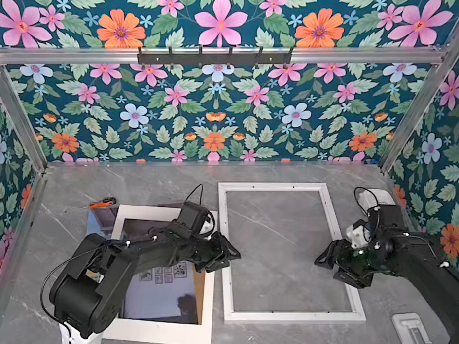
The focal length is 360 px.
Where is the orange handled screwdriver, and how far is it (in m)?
(106, 201), 1.098 m
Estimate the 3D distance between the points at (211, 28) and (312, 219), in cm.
60.0
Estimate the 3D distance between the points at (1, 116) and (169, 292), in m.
0.695
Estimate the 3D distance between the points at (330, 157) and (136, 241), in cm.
86.4
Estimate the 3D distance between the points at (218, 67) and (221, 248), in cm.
49.7
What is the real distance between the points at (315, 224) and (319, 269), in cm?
13.6
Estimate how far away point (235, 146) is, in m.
1.205
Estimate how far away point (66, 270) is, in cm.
54.9
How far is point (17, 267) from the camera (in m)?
1.005
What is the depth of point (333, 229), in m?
1.033
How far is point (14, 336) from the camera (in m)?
0.877
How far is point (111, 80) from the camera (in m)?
1.016
